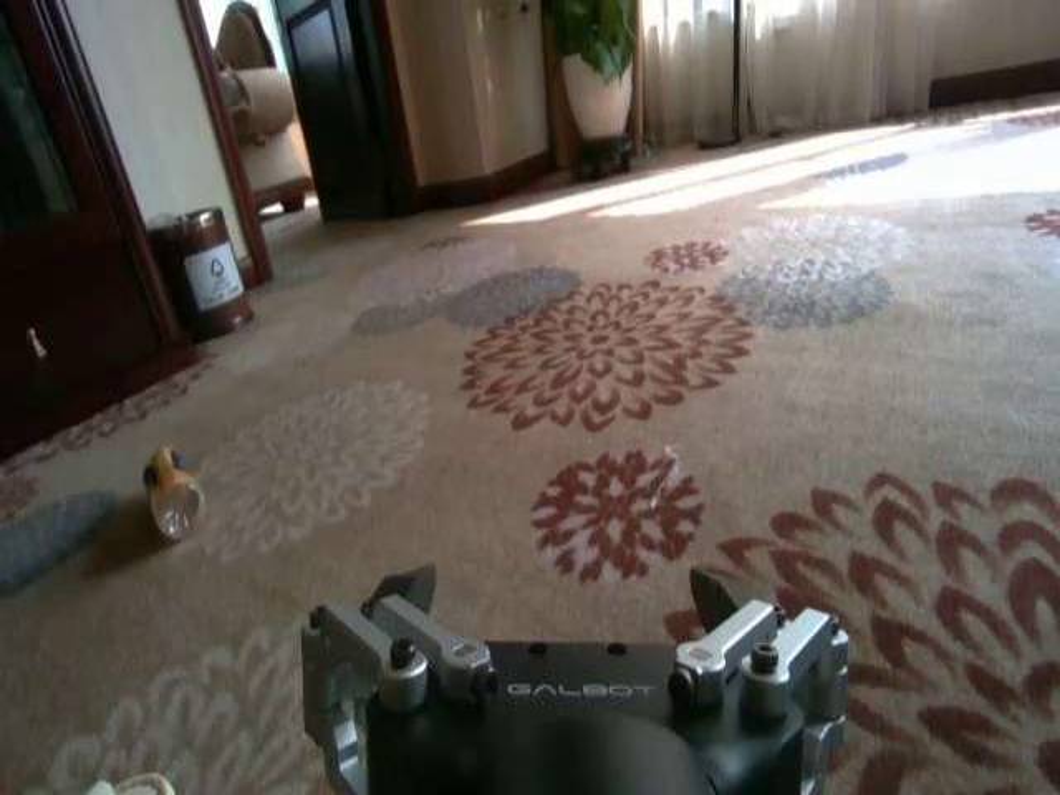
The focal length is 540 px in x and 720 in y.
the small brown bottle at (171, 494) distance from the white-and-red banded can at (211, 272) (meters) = 0.979
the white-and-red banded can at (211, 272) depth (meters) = 1.573
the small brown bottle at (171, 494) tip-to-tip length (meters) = 0.154
